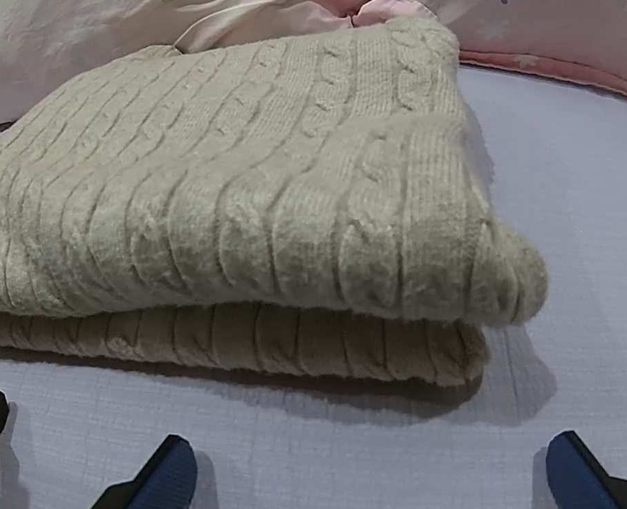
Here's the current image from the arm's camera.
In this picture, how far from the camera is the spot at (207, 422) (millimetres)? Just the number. 121
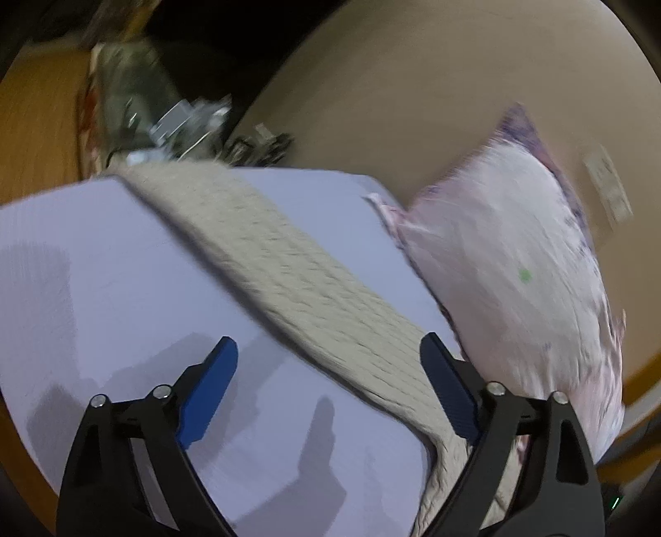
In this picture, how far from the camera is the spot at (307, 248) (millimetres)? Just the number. 209
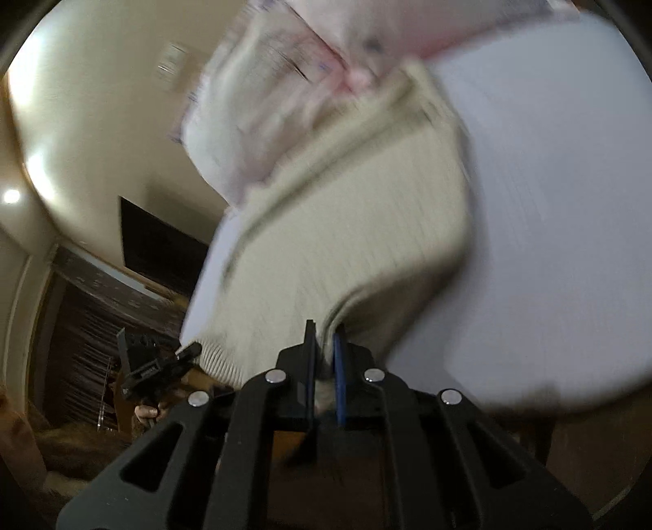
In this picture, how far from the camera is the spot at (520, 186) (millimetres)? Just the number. 135
